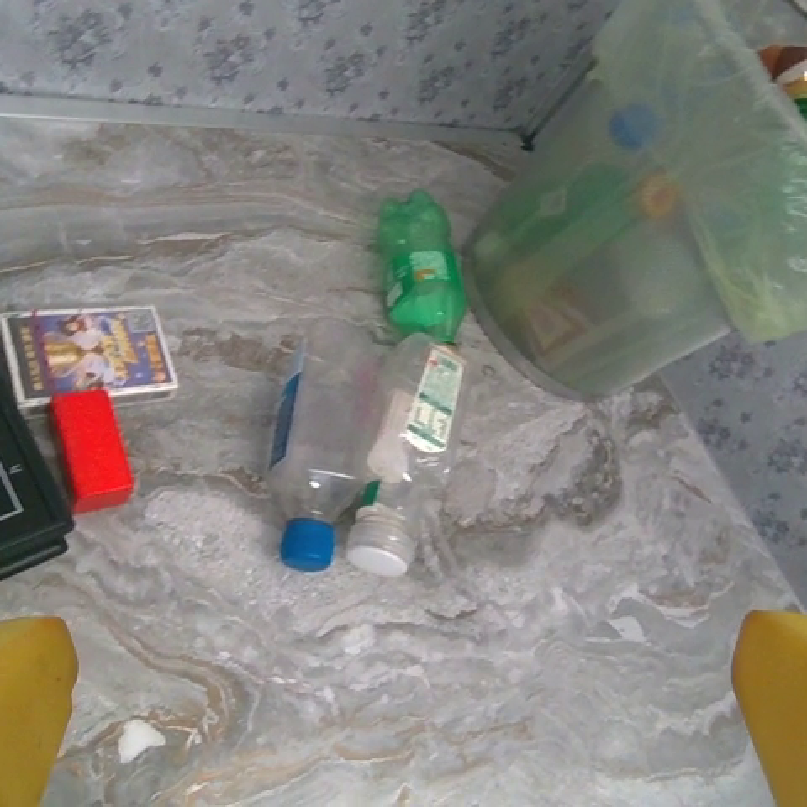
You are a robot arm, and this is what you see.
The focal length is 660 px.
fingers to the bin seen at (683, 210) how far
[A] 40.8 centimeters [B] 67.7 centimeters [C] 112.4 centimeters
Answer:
[A] 40.8 centimeters
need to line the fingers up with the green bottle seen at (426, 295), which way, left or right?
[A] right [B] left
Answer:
[A] right
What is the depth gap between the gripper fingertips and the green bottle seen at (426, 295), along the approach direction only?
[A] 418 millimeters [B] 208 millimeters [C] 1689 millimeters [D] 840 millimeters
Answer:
[A] 418 millimeters
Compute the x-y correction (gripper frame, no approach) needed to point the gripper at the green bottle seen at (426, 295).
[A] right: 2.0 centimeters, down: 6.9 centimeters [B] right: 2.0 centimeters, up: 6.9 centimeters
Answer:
[A] right: 2.0 centimeters, down: 6.9 centimeters
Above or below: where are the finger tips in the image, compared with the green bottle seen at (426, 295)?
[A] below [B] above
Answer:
[A] below
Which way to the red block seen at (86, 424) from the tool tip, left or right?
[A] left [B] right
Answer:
[A] left
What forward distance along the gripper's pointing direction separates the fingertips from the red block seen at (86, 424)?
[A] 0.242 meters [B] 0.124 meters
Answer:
[A] 0.242 meters
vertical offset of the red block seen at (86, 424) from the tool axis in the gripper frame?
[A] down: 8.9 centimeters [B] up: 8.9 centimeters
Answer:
[A] down: 8.9 centimeters
